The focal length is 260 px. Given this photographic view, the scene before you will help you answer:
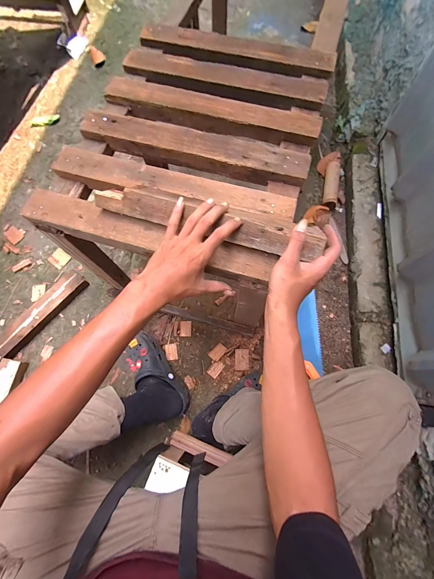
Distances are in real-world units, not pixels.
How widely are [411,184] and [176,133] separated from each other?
64.1cm

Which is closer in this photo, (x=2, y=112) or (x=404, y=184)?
(x=404, y=184)

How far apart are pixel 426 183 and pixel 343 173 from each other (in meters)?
0.40

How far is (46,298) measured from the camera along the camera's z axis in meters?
0.81

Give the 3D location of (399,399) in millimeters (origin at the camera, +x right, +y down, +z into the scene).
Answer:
(271, 164, 386)

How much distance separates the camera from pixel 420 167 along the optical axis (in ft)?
2.23

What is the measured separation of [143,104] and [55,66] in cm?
117.0

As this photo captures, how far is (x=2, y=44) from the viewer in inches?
51.81

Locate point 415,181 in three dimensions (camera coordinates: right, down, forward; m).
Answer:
(0.531, -0.288, 0.695)

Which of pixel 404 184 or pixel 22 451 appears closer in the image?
pixel 22 451

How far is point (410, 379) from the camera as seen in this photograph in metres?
0.64

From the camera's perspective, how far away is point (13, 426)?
264mm

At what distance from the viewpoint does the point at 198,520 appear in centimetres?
38.6

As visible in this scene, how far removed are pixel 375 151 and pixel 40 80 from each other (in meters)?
1.50

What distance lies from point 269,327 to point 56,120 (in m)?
1.33

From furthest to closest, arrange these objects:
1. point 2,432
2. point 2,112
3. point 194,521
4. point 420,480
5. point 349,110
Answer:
point 2,112 > point 349,110 > point 420,480 > point 194,521 > point 2,432

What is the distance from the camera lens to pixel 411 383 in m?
0.64

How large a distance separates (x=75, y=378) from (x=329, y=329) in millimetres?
739

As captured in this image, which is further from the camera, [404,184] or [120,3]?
[120,3]

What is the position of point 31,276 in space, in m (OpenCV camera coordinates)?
(-0.633, -0.045, 0.886)

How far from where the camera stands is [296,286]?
366 mm

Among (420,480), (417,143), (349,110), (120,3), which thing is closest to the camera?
(420,480)

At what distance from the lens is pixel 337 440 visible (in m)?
0.38
